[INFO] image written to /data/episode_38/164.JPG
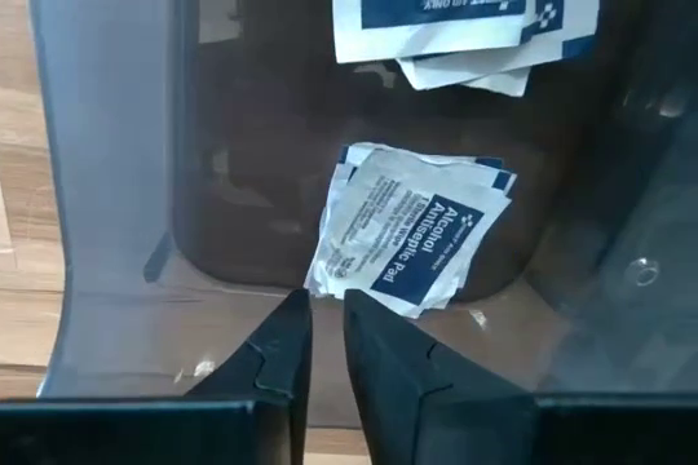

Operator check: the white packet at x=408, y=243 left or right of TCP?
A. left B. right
B
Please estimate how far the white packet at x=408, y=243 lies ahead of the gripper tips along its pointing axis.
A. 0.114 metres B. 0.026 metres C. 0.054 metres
B
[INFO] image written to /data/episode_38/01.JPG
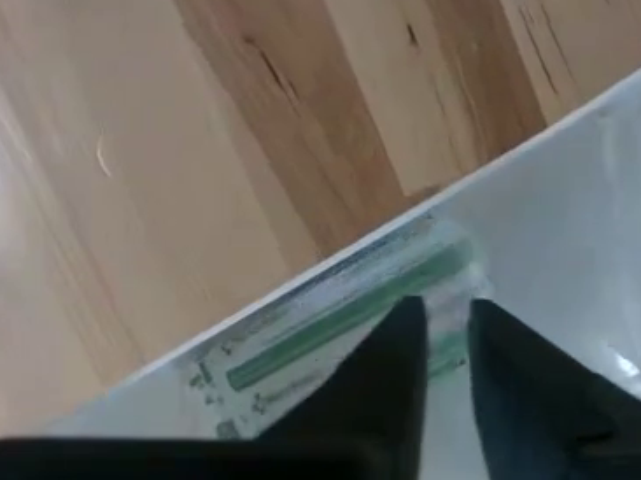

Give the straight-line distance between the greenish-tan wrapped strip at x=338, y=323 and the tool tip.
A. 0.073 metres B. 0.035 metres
A
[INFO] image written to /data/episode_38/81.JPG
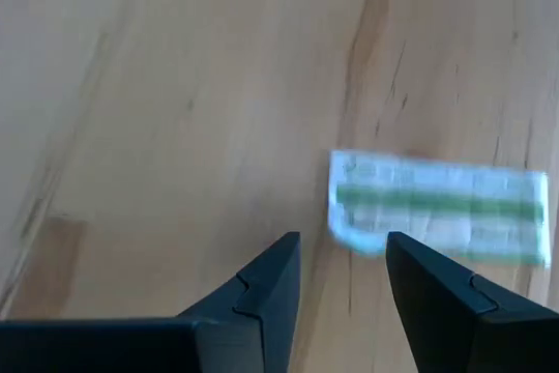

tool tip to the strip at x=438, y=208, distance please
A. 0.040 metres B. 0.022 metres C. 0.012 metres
A
